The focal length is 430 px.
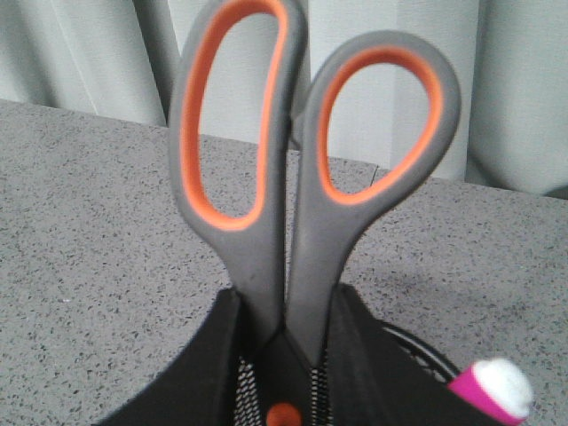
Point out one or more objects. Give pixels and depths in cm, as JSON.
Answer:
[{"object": "scissors", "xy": [267, 248], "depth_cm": 12.0}]

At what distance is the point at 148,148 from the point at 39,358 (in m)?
0.216

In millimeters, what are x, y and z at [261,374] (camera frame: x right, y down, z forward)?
(-7, 47, 121)

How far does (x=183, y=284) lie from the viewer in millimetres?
282

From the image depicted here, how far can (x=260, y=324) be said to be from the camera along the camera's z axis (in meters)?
0.119

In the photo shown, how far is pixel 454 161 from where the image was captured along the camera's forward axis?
1.210 feet

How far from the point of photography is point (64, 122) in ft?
1.483

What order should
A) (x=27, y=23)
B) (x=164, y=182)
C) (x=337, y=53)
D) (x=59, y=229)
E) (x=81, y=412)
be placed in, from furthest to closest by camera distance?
(x=27, y=23), (x=164, y=182), (x=59, y=229), (x=81, y=412), (x=337, y=53)

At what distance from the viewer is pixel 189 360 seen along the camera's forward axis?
0.079 m

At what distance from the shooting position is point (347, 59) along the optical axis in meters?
0.113

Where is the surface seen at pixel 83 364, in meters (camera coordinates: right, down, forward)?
(-0.112, 0.088, 0.240)

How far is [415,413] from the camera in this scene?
0.062m

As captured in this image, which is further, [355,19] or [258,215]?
[355,19]

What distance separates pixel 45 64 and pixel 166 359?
15.58 inches

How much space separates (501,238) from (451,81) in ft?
0.756

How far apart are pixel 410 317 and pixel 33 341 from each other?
22.0 centimetres

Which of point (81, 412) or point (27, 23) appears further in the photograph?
point (27, 23)

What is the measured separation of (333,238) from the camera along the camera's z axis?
118mm
